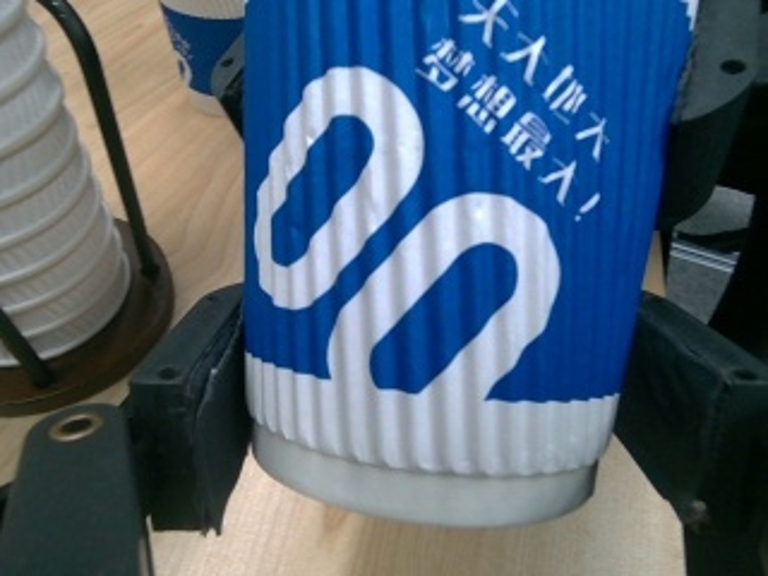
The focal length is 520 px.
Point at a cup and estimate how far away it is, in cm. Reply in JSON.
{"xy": [440, 241], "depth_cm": 5.7}
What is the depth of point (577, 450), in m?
0.065
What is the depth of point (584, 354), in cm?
6.3
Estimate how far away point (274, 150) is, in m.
0.063
